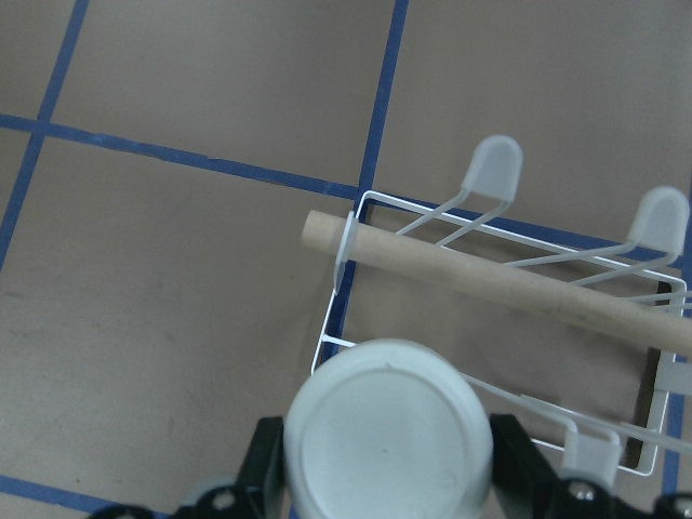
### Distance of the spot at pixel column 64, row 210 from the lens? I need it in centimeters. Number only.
35.1

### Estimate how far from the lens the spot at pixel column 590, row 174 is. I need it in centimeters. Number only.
36.2

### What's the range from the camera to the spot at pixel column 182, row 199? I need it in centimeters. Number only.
35.4

